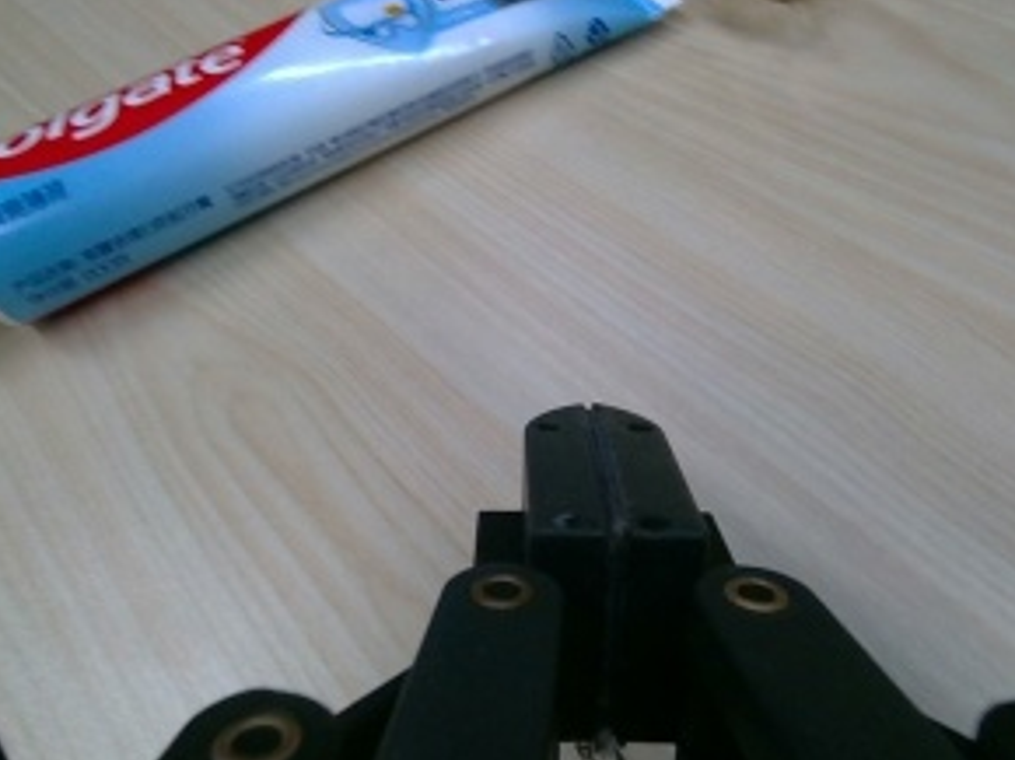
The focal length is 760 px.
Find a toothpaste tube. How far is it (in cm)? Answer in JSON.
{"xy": [71, 204], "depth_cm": 16.6}
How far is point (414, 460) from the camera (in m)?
0.15
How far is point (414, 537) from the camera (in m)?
0.14
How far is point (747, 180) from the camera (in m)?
0.17
